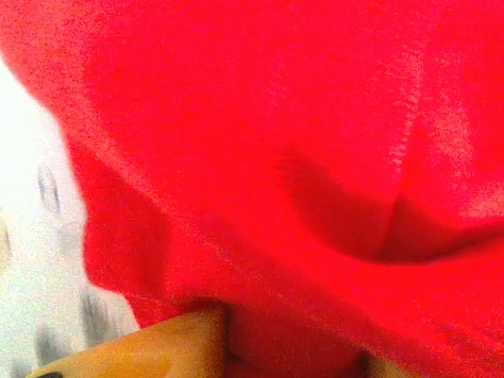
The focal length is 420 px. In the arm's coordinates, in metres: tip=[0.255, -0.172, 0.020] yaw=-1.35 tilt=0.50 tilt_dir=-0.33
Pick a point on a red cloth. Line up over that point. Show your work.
Red cloth: pixel (342, 130)
Where the gripper would land: (294, 324)
Gap right in the picture ≈ 0.000 m
Gap up in the picture ≈ 0.041 m
Picture right, in the arm's axes = (cos(yaw), sin(yaw)) = (cos(-1.35), sin(-1.35)) = (0.219, -0.976)
Picture up, in the arm's axes = (-sin(yaw), cos(yaw)) = (0.976, 0.219)
Move = gap right × picture right + gap up × picture up = 0.000 × (0.219, -0.976) + 0.041 × (0.976, 0.219) = (0.040, 0.009) m
New position = tip + move = (0.255, -0.172) + (0.040, 0.009) = (0.295, -0.163) m
Distance to move = √(0.040² + 0.009²) = 0.041 m
Lined up before the move (within 0.02 m)? 0.041 ≥ 0.02, so no
